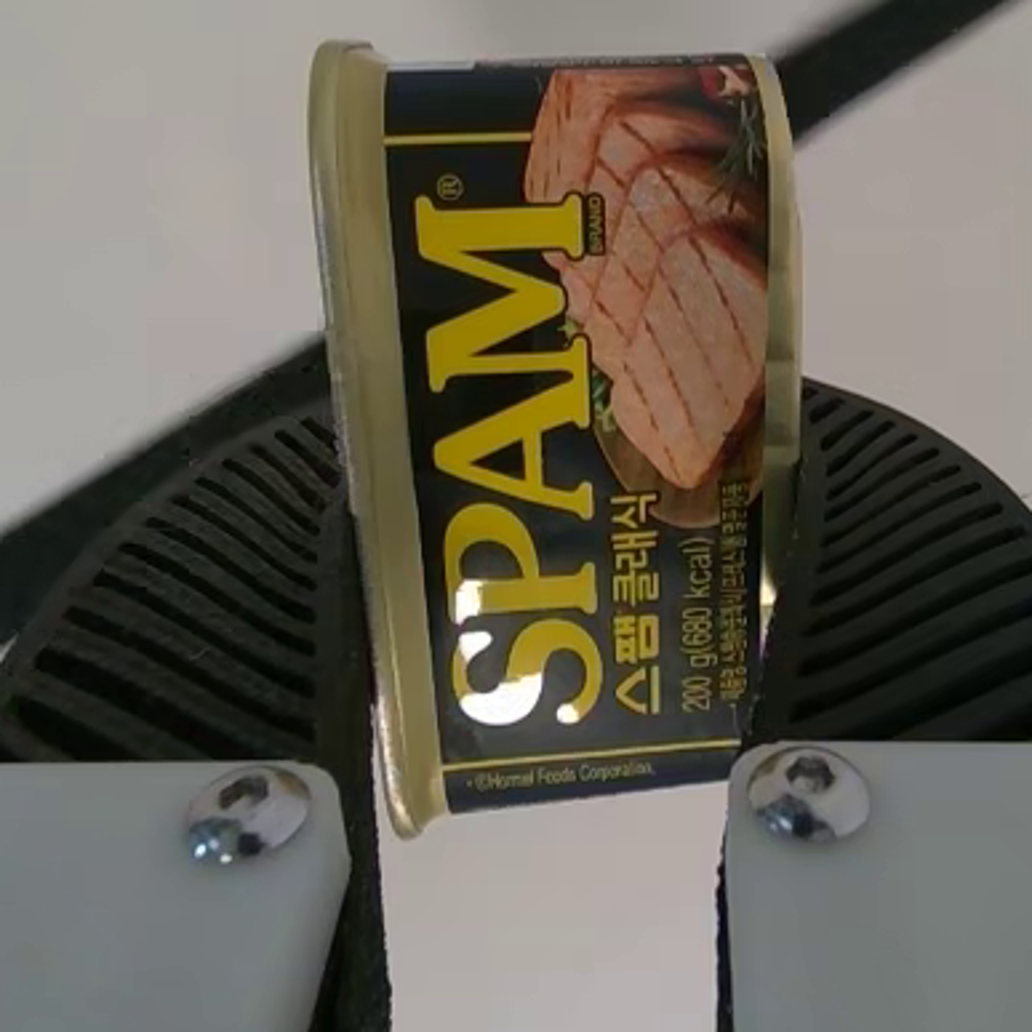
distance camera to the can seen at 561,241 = 9.8 cm
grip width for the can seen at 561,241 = 4.4 cm
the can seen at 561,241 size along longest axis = 7.4 cm
